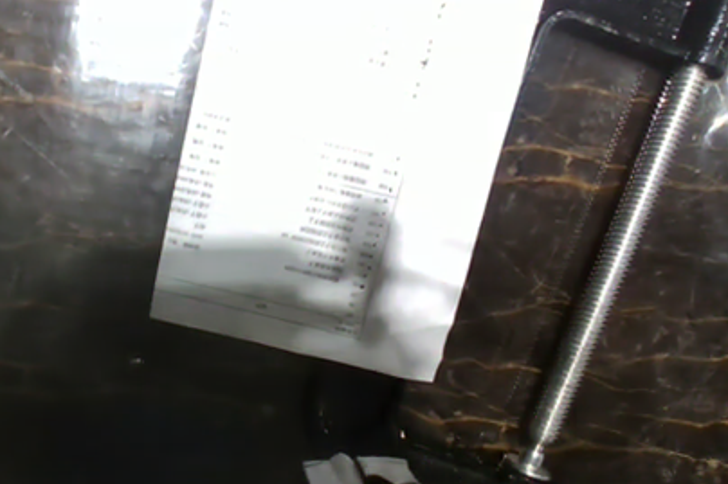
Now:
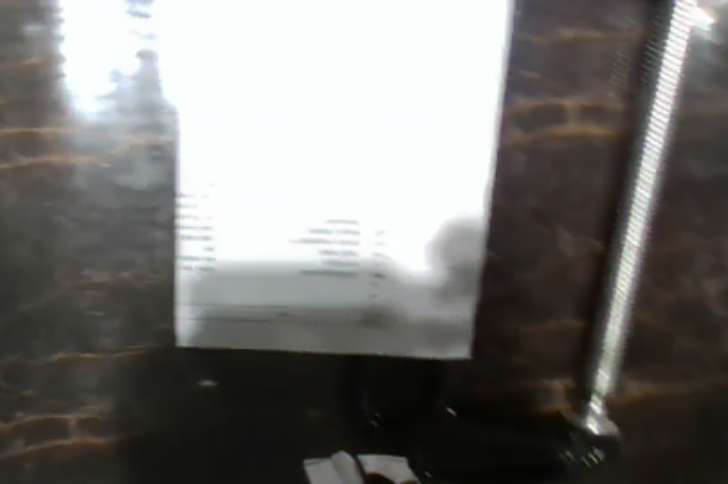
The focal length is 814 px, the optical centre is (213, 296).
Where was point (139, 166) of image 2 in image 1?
[143, 128]
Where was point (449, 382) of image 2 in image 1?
[405, 403]
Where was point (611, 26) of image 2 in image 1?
[619, 87]
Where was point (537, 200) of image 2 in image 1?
[520, 242]
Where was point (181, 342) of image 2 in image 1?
[154, 314]
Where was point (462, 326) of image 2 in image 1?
[433, 348]
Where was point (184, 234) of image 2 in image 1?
[177, 206]
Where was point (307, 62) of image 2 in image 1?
[333, 60]
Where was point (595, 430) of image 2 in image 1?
[532, 476]
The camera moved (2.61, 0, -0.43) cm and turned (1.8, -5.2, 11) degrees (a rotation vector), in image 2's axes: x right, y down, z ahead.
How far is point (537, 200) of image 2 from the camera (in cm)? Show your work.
Match in image 1: (520, 242)
Lens distortion: small
Corrected for the turn = (520, 242) rotated by (-1.8, 5.2, -11) degrees = (592, 199)
Parallax in x = 592 - 537 = 55 px
Pixels from centre = 592 - 213 = 379 px
Depth = (focal length * move right - pixels from centre * move ahead) / parallax = (814 * 2.61 - 379 * (-0.43)) / 55 = (2124.54 - (-162.97)) / 55 = 2287.51 / 55 = 41.6 cm
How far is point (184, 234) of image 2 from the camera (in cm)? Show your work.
Match in image 1: (177, 206)
Lens distortion: small
Corrected for the turn = (177, 206) rotated by (-1.8, 5.2, -11) degrees = (236, 233)
Parallax in x = 236 - 184 = 52 px
Pixels from centre = 236 - 213 = 23 px
Depth = (focal length * move right - pixels from centre * move ahead) / parallax = (814 * 2.61 - 23 * (-0.43)) / 52 = (2124.54 - (-9.89)) / 52 = 2134.43 / 52 = 41.0 cm
